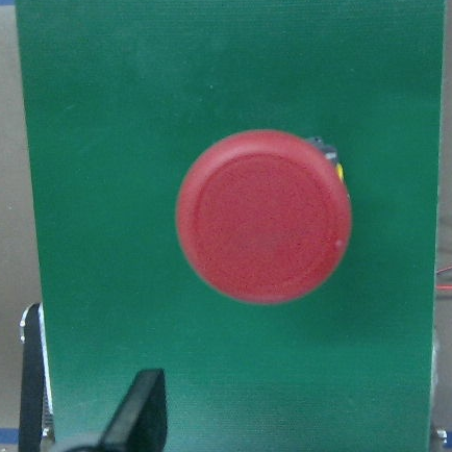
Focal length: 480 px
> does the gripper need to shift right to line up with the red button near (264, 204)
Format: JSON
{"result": false}
